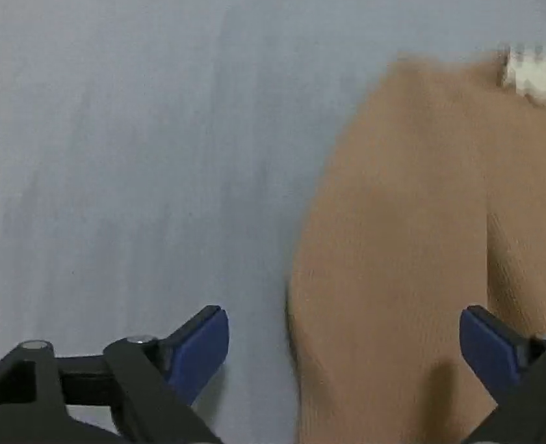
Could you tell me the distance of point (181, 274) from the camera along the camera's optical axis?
0.678ft

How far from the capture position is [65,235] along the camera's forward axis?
20.6 cm

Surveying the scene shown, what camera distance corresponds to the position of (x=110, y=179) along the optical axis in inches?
9.06

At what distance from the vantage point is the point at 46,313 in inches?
7.19

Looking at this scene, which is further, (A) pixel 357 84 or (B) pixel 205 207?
(A) pixel 357 84

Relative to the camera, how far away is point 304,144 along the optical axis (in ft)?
0.889

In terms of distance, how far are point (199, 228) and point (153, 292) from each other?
0.131ft

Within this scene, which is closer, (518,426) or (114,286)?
(518,426)

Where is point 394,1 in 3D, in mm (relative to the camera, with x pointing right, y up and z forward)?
(113, 214, 424)

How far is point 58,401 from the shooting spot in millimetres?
74

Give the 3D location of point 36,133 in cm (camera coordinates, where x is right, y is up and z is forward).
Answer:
(-13.0, 4.6, 23.8)

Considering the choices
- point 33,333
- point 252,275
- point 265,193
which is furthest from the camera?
point 265,193

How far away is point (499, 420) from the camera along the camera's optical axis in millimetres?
65

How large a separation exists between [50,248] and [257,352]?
0.102m

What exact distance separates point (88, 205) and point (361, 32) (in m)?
0.263

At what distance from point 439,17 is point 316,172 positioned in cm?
28.0

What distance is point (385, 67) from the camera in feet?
1.121

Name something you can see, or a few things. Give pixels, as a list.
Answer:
- tan sweater (519, 206)
